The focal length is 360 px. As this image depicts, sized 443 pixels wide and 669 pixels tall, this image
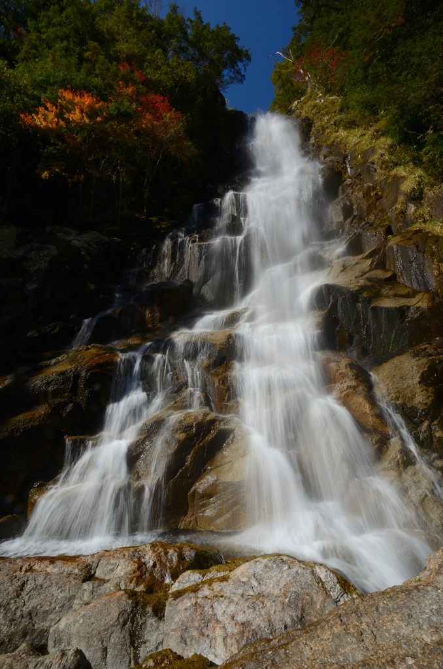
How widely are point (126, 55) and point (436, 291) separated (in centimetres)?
2278

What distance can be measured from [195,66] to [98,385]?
1048 inches

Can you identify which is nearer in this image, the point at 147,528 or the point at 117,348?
the point at 147,528

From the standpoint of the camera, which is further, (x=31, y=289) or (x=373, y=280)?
(x=31, y=289)

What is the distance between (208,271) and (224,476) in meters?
9.33

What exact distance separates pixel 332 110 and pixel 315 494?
76.4 feet

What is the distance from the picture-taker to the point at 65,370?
8.60 m

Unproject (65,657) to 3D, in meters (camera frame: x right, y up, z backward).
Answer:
(-1.19, -2.45, -2.71)

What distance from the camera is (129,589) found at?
10.5 feet

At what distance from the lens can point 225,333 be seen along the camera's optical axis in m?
9.74

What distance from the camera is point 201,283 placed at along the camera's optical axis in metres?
14.2

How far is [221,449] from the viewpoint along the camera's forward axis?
7.03m

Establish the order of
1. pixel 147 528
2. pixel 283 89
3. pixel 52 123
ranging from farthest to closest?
pixel 283 89 → pixel 52 123 → pixel 147 528

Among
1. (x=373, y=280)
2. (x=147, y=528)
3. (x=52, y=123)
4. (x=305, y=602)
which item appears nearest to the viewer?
(x=305, y=602)

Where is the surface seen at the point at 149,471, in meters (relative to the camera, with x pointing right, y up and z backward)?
(-1.37, -2.61, -6.81)

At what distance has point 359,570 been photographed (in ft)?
15.2

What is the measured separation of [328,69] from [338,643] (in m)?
29.1

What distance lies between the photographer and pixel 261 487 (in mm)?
6316

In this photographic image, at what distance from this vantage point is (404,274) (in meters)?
9.94

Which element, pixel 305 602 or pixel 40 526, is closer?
pixel 305 602

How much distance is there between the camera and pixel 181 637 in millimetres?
2619

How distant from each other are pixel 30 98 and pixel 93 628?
17611 millimetres

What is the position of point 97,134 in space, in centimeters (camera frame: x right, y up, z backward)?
(-543, 873, -1555)
